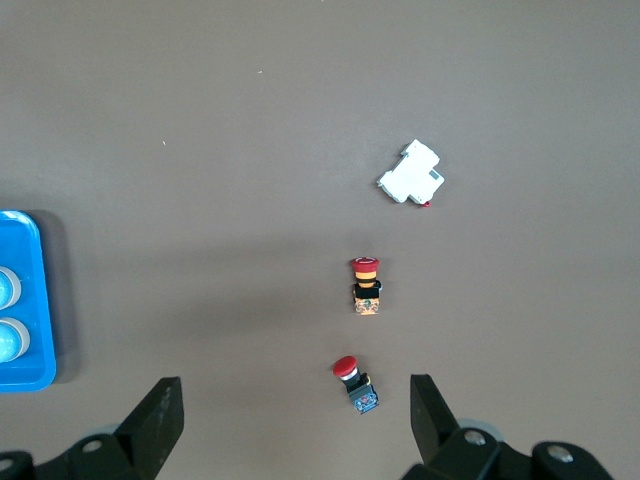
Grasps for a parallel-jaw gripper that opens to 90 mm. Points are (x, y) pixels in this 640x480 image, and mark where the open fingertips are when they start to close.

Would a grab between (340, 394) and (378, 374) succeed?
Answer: Yes

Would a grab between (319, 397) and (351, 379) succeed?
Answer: No

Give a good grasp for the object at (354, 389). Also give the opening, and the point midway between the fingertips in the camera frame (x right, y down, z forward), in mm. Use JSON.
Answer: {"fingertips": [[340, 390], [373, 371]], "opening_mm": 58, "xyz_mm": [52, 208, 577]}

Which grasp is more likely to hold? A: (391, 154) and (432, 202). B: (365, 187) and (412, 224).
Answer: A

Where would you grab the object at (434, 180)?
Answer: [[390, 158], [434, 199]]

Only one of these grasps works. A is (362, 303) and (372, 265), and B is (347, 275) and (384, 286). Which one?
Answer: B

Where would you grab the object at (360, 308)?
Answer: [[347, 285], [387, 283]]

